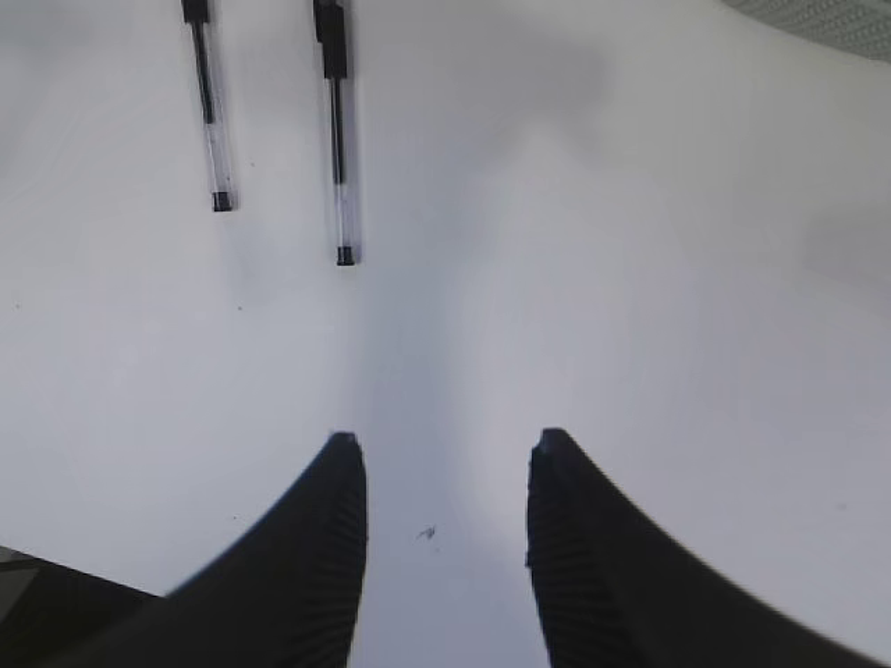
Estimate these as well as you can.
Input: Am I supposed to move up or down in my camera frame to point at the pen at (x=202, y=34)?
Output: up
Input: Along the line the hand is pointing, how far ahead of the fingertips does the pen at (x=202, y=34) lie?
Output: 23.2 cm
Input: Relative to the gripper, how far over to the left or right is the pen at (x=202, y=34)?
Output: 10.1 cm left
